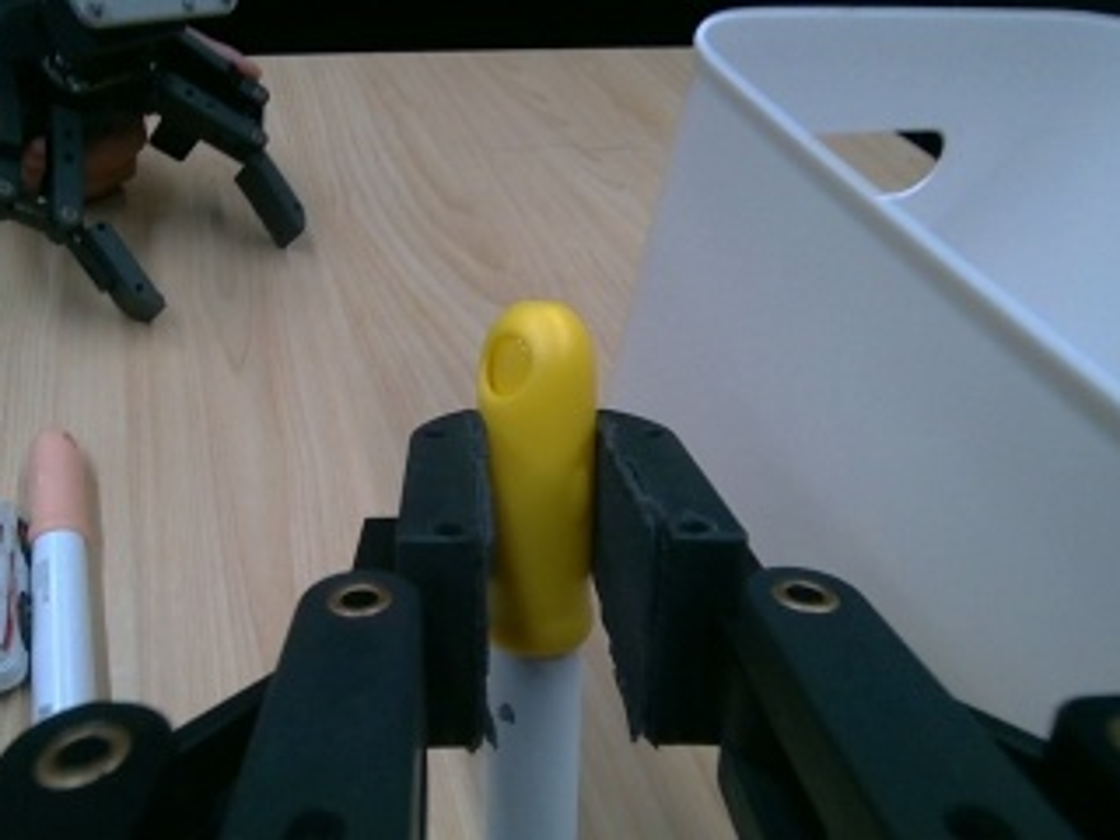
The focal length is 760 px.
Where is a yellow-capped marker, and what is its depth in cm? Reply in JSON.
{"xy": [533, 383], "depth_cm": 9.6}
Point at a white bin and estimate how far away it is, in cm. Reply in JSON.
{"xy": [922, 358], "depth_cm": 13.4}
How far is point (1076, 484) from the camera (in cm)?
11.2
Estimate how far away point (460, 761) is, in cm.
20.6
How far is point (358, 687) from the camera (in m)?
0.058
